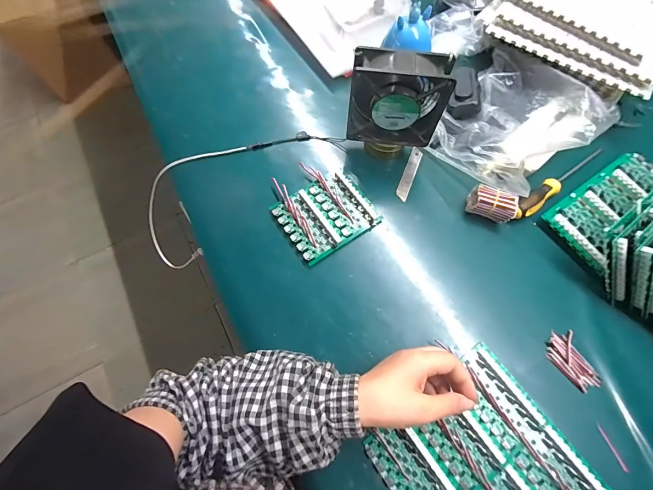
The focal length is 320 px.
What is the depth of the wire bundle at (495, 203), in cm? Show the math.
Edges: (467, 195), (518, 212)
Real size ≈ 7.4 cm
Size in the image = √((518 − 467)² + (212 − 195)²) = 54 px
Depth = focal length × real size / size in the image = 320 × 7.4 / 54 = 43.9 cm
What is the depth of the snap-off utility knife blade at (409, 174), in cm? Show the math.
Edges: (419, 148), (399, 199)
Real size ≈ 8.3 cm
Size in the image = √((419 − 399)² + (199 − 148)²) = 55 px
Depth = focal length × real size / size in the image = 320 × 8.3 / 55 = 48.3 cm
